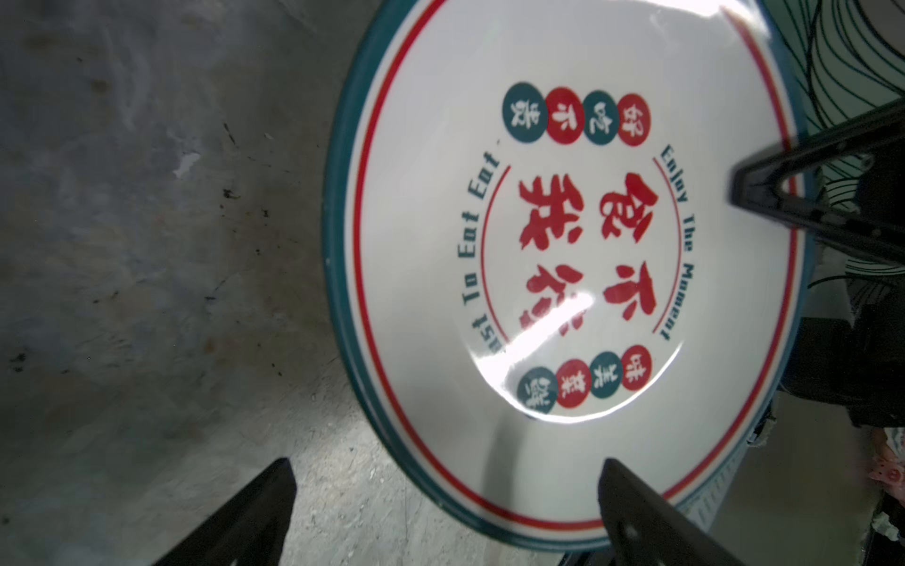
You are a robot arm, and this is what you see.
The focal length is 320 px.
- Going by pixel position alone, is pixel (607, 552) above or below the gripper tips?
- In the photo, pixel (607, 552) is below the gripper tips.
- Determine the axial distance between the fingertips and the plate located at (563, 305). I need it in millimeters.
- Approx. 44 mm.
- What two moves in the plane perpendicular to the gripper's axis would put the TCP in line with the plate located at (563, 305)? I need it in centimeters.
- Move 4.6 cm to the right and 2.9 cm up.
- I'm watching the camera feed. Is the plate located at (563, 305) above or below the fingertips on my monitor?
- In the picture, the plate located at (563, 305) is above the fingertips.
